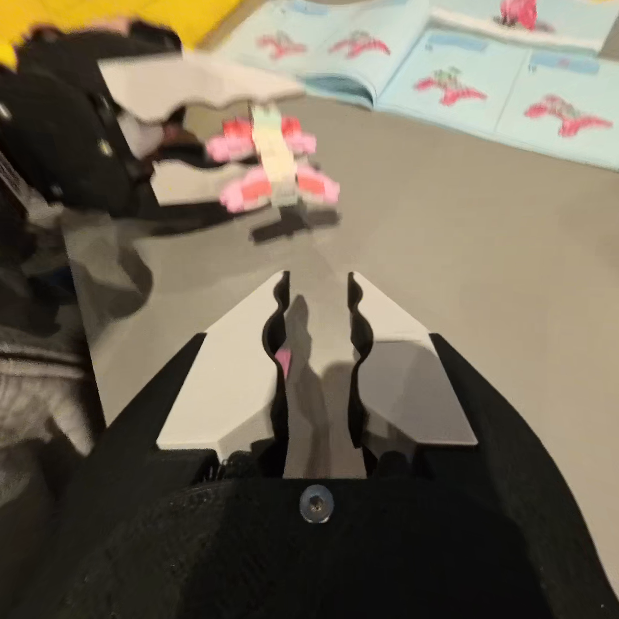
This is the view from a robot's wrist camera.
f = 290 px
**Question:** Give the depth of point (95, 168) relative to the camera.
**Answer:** around 0.169m

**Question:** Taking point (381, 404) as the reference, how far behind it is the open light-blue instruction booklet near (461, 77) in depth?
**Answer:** around 0.178m

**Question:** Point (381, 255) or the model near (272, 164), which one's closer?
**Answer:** the model near (272, 164)

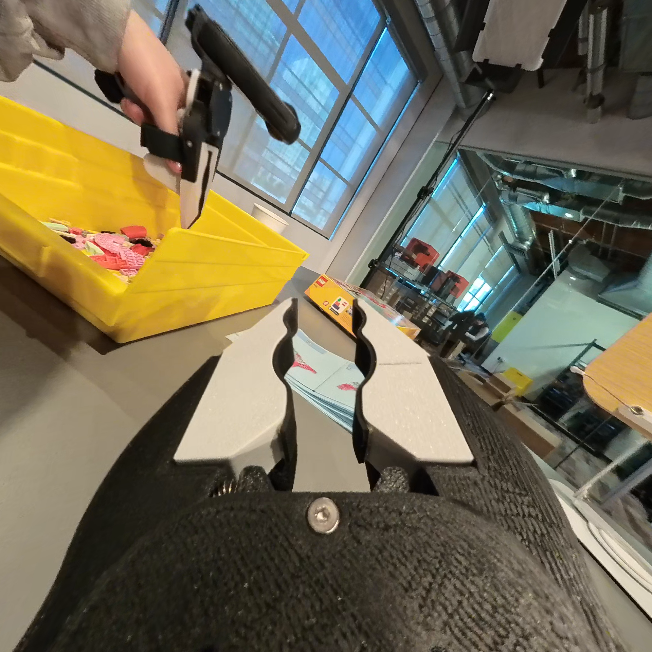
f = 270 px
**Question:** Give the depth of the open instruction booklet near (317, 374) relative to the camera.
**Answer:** around 0.327m

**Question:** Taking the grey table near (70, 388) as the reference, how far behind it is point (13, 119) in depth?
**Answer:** around 0.069m

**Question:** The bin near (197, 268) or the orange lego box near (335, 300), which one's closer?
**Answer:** the bin

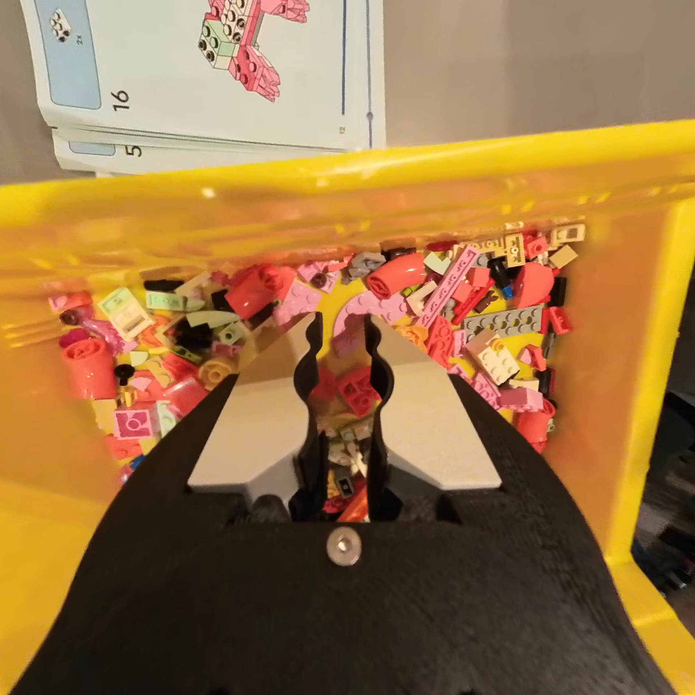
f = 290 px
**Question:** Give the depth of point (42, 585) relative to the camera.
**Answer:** around 0.115m

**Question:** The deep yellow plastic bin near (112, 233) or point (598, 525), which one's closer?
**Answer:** the deep yellow plastic bin near (112, 233)

